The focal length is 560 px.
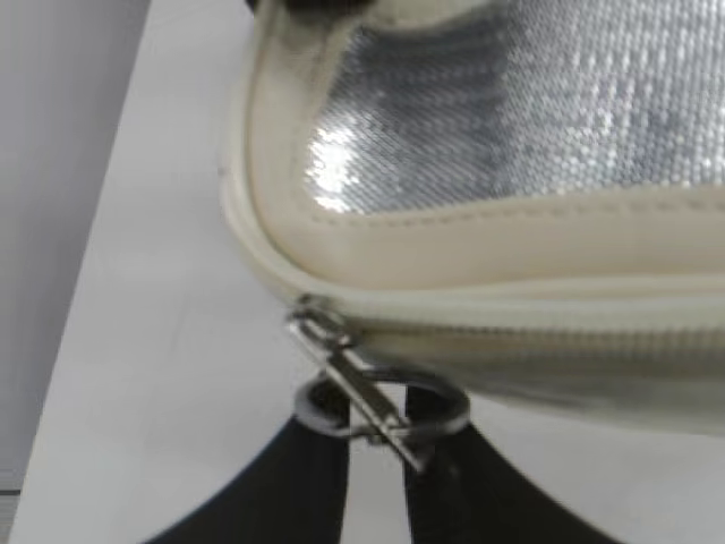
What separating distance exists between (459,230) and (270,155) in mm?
42

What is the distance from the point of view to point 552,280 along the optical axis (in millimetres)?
81

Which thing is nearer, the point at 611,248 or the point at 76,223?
the point at 611,248

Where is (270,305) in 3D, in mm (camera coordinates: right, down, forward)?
(-46, 26, 275)

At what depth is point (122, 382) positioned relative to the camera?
30.8 centimetres

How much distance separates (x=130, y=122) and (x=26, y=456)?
0.741ft

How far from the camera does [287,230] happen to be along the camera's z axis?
0.10 metres

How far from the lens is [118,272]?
0.34 meters

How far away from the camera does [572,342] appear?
7.7 cm

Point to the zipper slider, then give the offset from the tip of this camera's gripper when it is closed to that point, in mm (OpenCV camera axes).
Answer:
[320,326], offset (-10, -23, -30)

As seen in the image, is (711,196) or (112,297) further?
(112,297)

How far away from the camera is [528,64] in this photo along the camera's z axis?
9.7cm

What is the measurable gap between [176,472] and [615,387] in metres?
0.24

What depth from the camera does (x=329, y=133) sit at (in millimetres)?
108

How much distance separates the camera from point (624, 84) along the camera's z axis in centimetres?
8.8

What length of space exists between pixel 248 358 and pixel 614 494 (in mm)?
166

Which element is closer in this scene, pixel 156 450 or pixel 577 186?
pixel 577 186

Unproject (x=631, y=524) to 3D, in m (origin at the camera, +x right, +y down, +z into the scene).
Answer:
(0.086, 0.087, 0.180)
